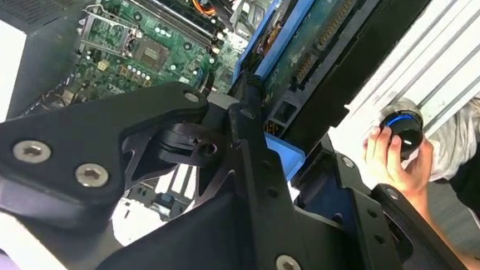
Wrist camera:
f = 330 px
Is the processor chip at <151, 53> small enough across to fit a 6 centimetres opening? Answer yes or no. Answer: yes
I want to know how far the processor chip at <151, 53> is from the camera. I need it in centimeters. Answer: 46.6 centimetres
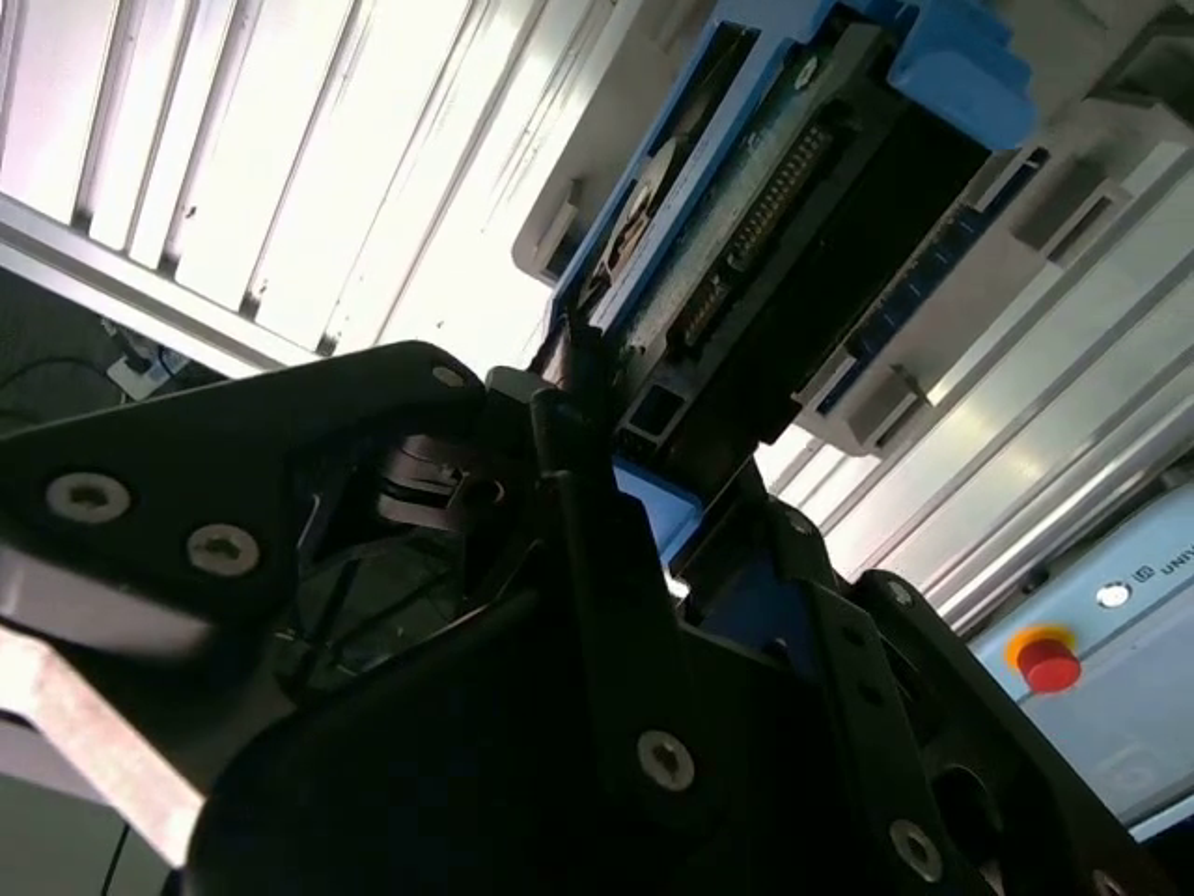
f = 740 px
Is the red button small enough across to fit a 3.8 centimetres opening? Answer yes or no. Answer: yes
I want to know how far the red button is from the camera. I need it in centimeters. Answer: 39.5 centimetres
